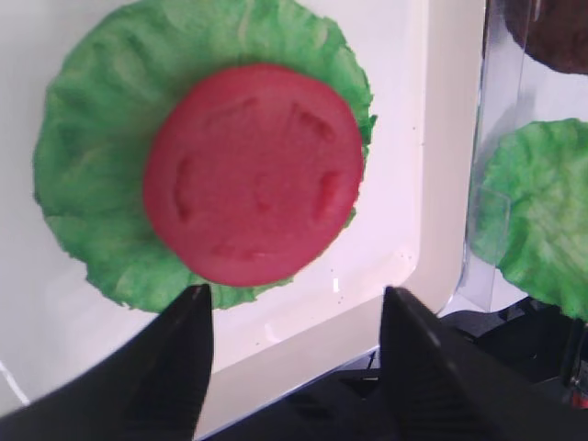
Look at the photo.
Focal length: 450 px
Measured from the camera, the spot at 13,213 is 153 millimetres away.
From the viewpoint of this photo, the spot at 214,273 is 158 millimetres away.
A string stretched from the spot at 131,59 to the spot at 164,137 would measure 25 millimetres.
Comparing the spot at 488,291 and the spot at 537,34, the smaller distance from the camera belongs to the spot at 537,34.
